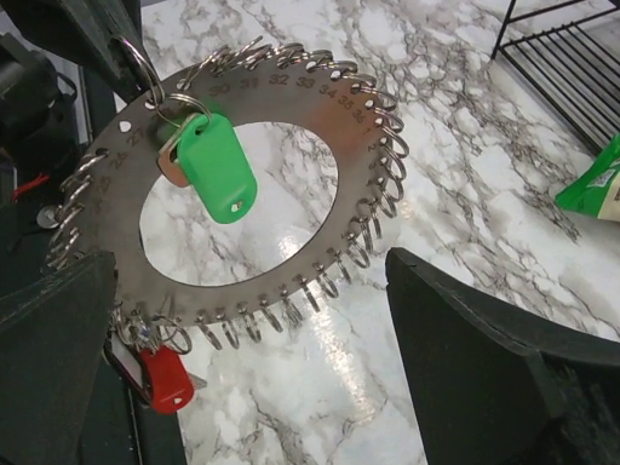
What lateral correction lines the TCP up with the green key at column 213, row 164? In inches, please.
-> 0.5in left
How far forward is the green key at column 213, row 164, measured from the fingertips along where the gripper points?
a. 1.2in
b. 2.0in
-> a.
